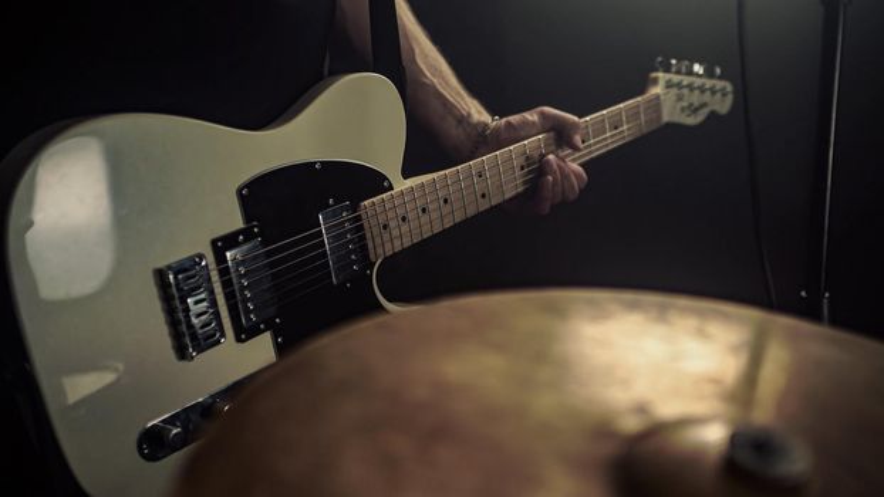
> Estimate the guitar headstock's real width, not how big it looks in the image. Report lengths in cm. Tell me briefly.
It measures about 7.9 cm.
> narrower than 20 cm, the black pickguard? (Y/N)
Y
> What's the camera depth reading for the black pickguard (cm)? Tell me briefly.
92.1 cm.
